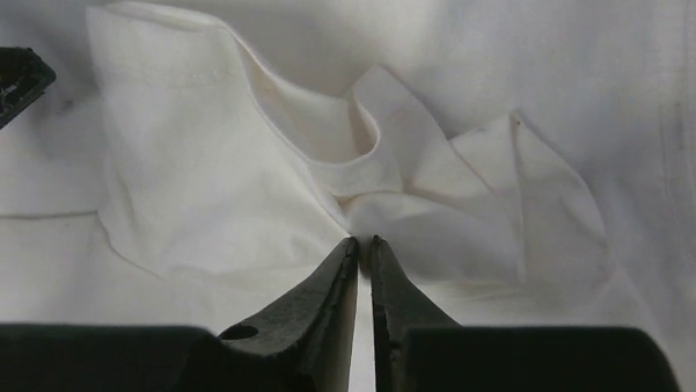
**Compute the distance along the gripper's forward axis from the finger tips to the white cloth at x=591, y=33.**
37 millimeters

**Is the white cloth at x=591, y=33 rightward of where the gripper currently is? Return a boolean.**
true

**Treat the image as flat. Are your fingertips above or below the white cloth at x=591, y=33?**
below

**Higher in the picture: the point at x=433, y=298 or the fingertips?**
the fingertips

